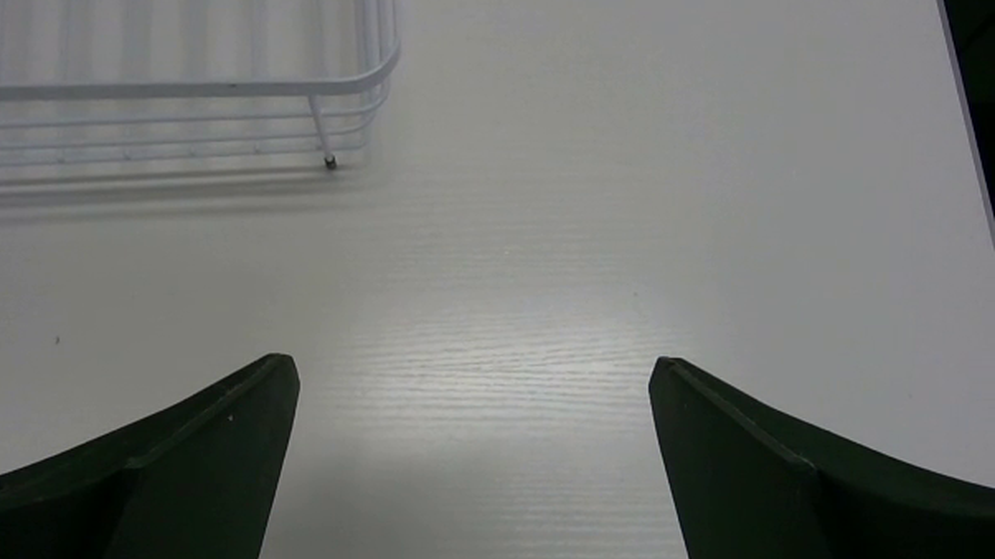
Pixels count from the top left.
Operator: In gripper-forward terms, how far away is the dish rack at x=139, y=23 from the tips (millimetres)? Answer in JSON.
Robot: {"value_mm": 246}
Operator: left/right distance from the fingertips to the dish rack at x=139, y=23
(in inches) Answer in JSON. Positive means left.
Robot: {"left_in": 6.9}
